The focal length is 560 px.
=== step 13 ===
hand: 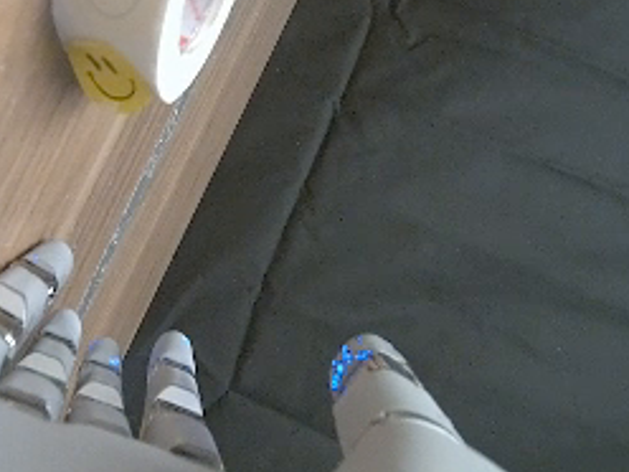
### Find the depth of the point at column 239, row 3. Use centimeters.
33.3 cm

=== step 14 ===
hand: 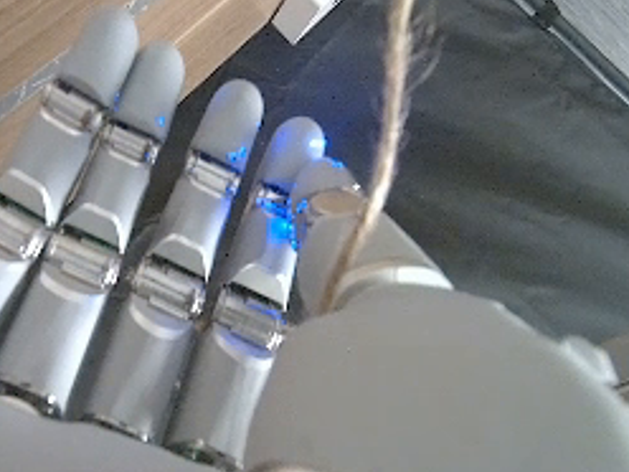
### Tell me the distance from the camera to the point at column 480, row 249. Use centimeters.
81.3 cm

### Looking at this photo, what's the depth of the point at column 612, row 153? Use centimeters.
99.0 cm

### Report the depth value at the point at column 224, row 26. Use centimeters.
60.9 cm

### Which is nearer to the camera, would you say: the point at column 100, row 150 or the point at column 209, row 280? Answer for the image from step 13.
the point at column 100, row 150

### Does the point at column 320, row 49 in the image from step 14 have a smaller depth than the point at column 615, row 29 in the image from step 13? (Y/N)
N

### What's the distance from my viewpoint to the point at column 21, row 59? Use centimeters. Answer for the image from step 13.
12.0 cm

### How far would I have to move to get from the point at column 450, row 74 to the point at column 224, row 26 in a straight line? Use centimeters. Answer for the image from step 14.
40.5 cm

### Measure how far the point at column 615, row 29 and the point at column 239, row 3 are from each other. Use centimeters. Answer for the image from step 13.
43.0 cm

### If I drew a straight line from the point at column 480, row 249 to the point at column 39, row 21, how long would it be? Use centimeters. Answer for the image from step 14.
65.3 cm

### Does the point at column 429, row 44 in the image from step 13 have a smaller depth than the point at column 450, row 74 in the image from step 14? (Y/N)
Y

